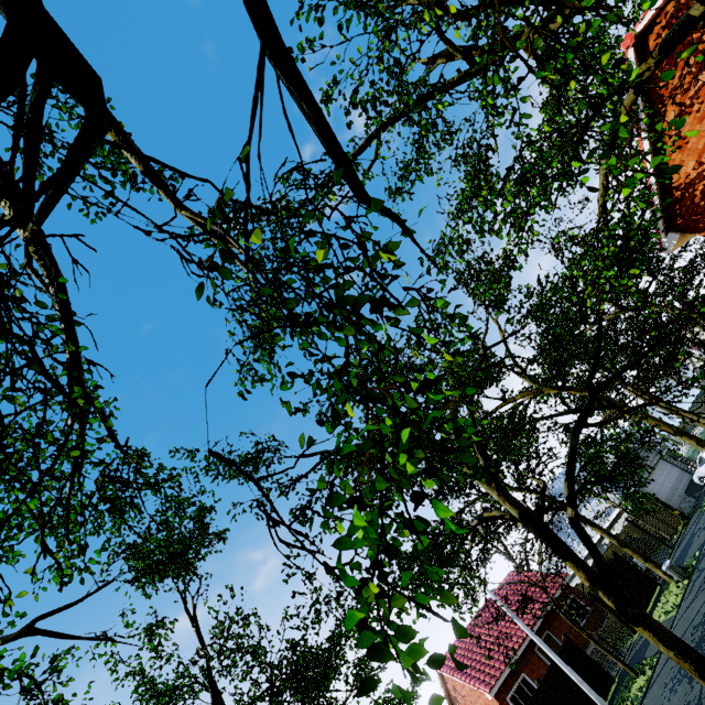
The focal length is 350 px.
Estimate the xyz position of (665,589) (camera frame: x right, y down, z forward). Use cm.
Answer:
(1780, 1348, 2002)

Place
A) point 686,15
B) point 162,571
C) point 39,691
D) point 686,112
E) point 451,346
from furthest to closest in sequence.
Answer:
point 162,571 → point 686,112 → point 39,691 → point 686,15 → point 451,346

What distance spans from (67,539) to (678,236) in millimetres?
18480

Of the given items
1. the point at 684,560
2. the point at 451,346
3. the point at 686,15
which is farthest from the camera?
the point at 684,560

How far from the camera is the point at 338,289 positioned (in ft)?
7.27

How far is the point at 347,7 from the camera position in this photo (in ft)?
19.4

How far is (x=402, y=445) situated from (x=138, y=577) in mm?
13453

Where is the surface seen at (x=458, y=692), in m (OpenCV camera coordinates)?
(7.68, 24.55, 25.47)

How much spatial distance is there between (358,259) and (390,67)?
5.67 meters

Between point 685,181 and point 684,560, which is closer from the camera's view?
point 685,181

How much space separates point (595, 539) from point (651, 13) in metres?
38.8

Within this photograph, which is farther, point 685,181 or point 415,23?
point 685,181

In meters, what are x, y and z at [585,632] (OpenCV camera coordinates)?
(11.39, 13.71, 17.23)

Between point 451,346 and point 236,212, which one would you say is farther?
point 451,346

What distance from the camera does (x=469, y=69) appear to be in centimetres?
800

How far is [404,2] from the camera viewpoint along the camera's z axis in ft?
22.5

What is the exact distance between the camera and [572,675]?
15.7 metres

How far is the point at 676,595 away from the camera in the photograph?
18359mm

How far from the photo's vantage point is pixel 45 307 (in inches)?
174

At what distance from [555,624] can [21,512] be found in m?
32.2

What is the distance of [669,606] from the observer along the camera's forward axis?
58.1 ft

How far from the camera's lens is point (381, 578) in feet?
7.57

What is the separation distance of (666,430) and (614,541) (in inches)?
387
